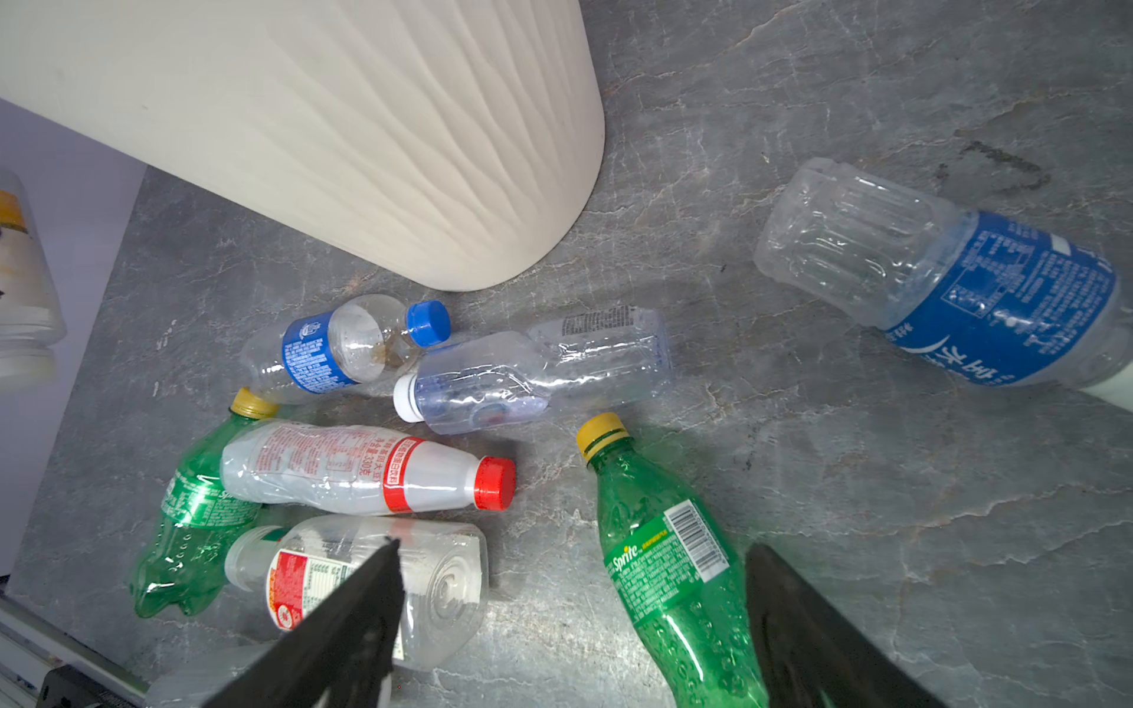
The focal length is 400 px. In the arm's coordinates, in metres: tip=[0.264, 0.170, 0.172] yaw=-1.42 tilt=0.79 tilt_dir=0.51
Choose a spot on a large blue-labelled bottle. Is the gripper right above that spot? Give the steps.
Large blue-labelled bottle: at (956, 276)
Spot straight below the gripper: (643, 509)
Error right in the image ~ 0.137 m
Error up in the image ~ 0.091 m
Image right, in the arm's axes = (cos(yaw), sin(yaw)) = (cos(-1.42), sin(-1.42)) = (0.150, -0.989)
Image up, in the arm's axes = (-sin(yaw), cos(yaw)) = (0.989, 0.150)
Move = error right * image right + error up * image up = 0.137 * (0.150, -0.989) + 0.091 * (0.989, 0.150) = (0.111, -0.122) m
Goal = tip + move = (0.264, 0.170) + (0.111, -0.122) = (0.375, 0.048) m
Length of the move = sqrt(0.111**2 + (-0.122)**2) = 0.165 m
Lined up (within 0.02 m)? 0.165 >= 0.02, so no
